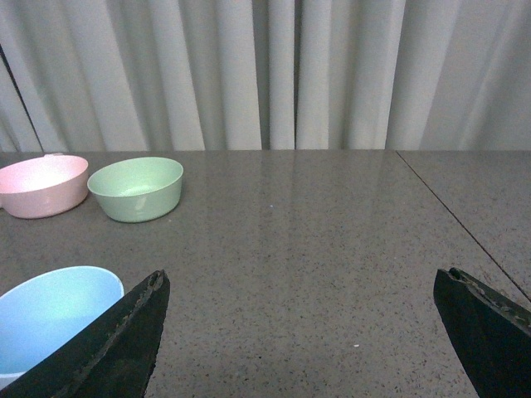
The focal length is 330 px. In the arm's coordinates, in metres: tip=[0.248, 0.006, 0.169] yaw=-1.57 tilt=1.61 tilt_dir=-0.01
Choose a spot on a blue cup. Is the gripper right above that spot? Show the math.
Blue cup: at (48, 308)
Going straight down, the gripper lands: below the image
Error right in the image ≈ -0.152 m
Error up in the image ≈ 0.078 m
Image right, in the arm's axes = (cos(yaw), sin(yaw)) = (cos(-1.57), sin(-1.57)) = (0.001, -1.000)
Image up, in the arm's axes = (-sin(yaw), cos(yaw)) = (1.000, 0.001)
Move = error right * image right + error up * image up = -0.152 * (0.001, -1.000) + 0.078 * (1.000, 0.001) = (0.078, 0.152) m
Goal = tip + move = (0.248, 0.006) + (0.078, 0.152) = (0.326, 0.158) m
Length of the move = sqrt(0.078^2 + 0.152^2) = 0.171 m
Lined up (within 0.02 m)? 0.171 >= 0.02, so no
